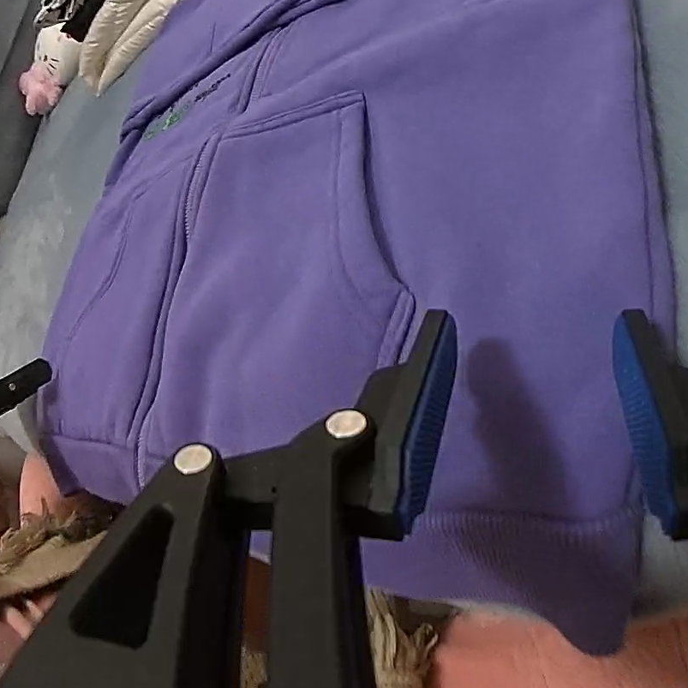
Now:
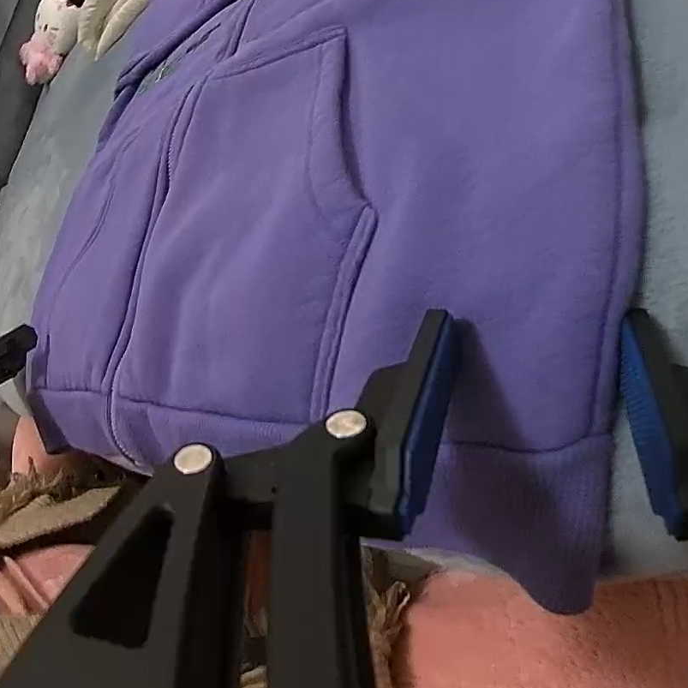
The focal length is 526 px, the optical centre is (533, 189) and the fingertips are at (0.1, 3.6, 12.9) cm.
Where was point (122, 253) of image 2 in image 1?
[140, 309]
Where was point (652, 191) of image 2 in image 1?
[678, 278]
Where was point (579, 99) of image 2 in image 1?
[608, 189]
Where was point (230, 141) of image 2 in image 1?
[250, 203]
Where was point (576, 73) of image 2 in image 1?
[603, 162]
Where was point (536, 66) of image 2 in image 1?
[563, 152]
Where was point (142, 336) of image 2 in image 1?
[169, 398]
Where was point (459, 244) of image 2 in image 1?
[499, 332]
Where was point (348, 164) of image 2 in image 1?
[379, 243]
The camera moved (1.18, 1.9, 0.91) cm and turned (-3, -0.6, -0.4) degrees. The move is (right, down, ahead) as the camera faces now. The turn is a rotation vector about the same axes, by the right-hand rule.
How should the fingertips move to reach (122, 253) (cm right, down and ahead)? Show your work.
Same point in image 1: (140, 309)
Lens distortion: too large to triangulate
Depth by eye ≈ 23.8 cm
Right of the camera ≈ -24.2 cm
Down from the camera ≈ 3.8 cm
Offset = (right, down, depth) - fingertips = (-24.2, 3.8, 23.8) - (0.1, 3.6, 12.9) = (-24.3, 0.2, 10.9) cm
Between the fingers? no
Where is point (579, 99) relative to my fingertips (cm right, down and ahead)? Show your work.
Same point in image 1: (608, 189)
Lens distortion: small
Without the rotation = (608, 189) rotated by (3, 0.6, 0.4) degrees = (614, 162)
Disparity in y = 162 - 99 = 63 px
Pixels from centre = 162 - 189 = -27 px
Depth = (focal length · move down - pixels from centre · move ahead) / disparity = (526 · 1.9 - (-27) · 0.91) / 63 = (999.4 - (-24.57)) / 63 = 1023.97 / 63 = 16.3 cm
Right of the camera = (x - centre x) · depth / focal length = (579 - 533) · 16.3 / 526 = 1.4 cm
Down from the camera = (y - centre y) · depth / focal length = (99 - 189) · 16.3 / 526 = -2.8 cm
Offset = (right, down, depth) - fingertips = (1.4, -2.8, 16.3) - (0.1, 3.6, 12.9) = (1.3, -6.4, 3.4) cm
Between the fingers? no
